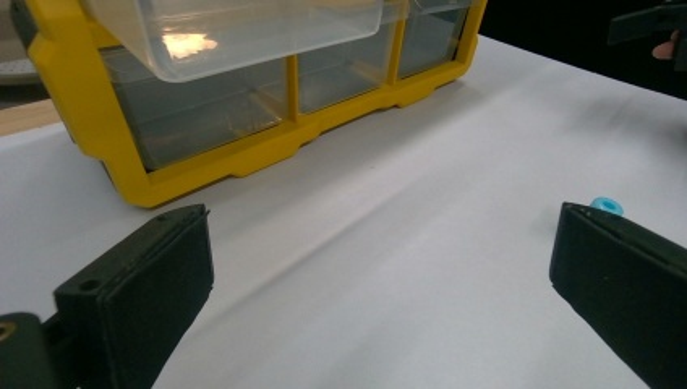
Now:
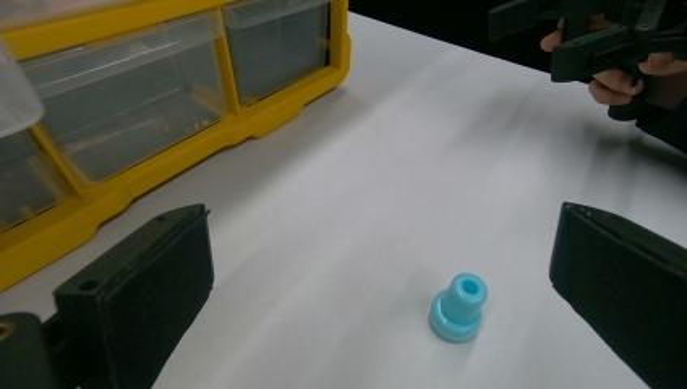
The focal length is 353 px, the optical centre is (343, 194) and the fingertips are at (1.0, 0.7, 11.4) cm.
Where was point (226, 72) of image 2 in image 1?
[394, 48]
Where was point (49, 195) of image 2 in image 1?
[271, 118]
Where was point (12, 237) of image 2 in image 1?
[251, 140]
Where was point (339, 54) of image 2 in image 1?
[466, 52]
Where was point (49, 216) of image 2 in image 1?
[274, 131]
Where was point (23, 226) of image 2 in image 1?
[259, 134]
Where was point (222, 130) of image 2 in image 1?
[381, 94]
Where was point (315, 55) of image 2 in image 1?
[443, 52]
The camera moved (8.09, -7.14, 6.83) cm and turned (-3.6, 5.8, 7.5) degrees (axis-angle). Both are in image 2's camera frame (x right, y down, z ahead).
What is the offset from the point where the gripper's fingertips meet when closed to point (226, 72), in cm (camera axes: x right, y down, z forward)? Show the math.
In image 1: (394, 48)
Lens distortion: small
Without the rotation = (394, 48) rotated by (3.6, -5.8, -7.5) degrees = (338, 19)
Disparity in x = 338 − 226 = 112 px
Pixels from centre = 338 − 343 = -5 px
Depth = (focal length × move right − pixels from centre × move ahead) / disparity = (353 × 8.09 − (-5) × 6.83) / 112 = (2855.77 − (-34.15)) / 112 = 2889.92 / 112 = 25.8 cm
Right of the camera ≈ -8.7 cm
Down from the camera ≈ -9.0 cm
Offset = (right, down, depth) − fingertips = (-8.7, -9.0, 25.8) − (1.0, 0.7, 11.4) = (-9.7, -9.7, 14.4) cm
Between the fingers? no
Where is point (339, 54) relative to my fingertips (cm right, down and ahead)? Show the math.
In image 1: (466, 52)
Lens distortion: small
Without the rotation = (466, 52) rotated by (3.6, -5.8, -7.5) degrees = (409, 17)
Disparity in x = 409 − 339 = 70 px
Pixels from centre = 409 − 343 = 66 px
Depth = (focal length × move right − pixels from centre × move ahead) / disparity = (353 × 8.09 − 66 × 6.83) / 70 = (2855.77 − 450.78) / 70 = 2404.99 / 70 = 34.4 cm
Right of the camera ≈ -0.4 cm
Down from the camera ≈ -13.8 cm
Offset = (right, down, depth) − fingertips = (-0.4, -13.8, 34.4) − (1.0, 0.7, 11.4) = (-1.4, -14.5, 23.0) cm
Between the fingers? no
